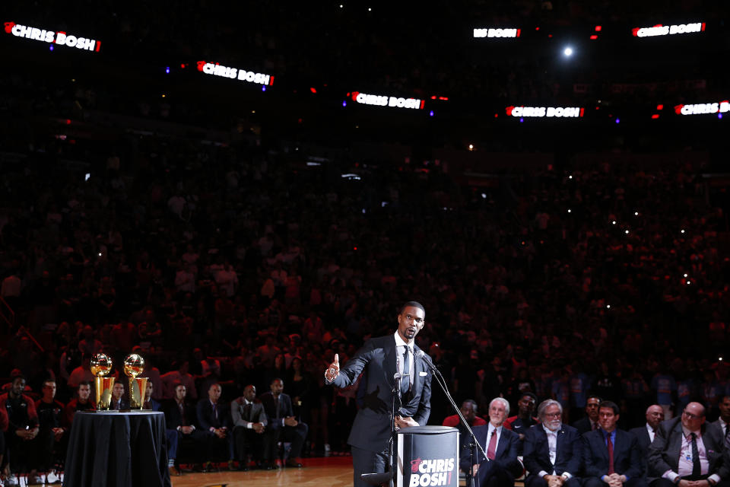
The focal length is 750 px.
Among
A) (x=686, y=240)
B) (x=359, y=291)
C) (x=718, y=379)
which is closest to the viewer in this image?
(x=718, y=379)

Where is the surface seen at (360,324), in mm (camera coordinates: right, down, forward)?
(-105, 1721, 16047)

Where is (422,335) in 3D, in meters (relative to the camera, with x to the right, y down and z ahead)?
(1.21, 1.94, 15.87)

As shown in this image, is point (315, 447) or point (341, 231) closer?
point (315, 447)

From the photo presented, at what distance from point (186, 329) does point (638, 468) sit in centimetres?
808

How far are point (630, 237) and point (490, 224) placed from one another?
412 centimetres

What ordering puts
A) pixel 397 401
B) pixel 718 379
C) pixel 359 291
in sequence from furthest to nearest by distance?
pixel 359 291 → pixel 718 379 → pixel 397 401

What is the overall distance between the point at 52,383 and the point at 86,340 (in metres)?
2.01

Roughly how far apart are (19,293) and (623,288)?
14319mm

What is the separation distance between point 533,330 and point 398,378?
13.7 m

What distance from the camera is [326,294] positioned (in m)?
16.7

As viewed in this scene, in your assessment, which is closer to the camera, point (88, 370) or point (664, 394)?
point (88, 370)

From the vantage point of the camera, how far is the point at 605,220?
23562 mm

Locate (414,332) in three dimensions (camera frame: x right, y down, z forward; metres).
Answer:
(0.34, 0.62, 5.21)

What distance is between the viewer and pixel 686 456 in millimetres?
8484

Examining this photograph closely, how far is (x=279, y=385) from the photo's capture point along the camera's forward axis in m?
11.7

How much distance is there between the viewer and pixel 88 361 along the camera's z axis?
1155 centimetres

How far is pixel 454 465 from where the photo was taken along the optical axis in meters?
4.67

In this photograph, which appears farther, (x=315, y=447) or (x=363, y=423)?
(x=315, y=447)

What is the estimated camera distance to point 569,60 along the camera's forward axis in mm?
32562

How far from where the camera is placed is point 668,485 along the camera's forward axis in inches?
324

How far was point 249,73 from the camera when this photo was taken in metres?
25.3

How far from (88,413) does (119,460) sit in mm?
443
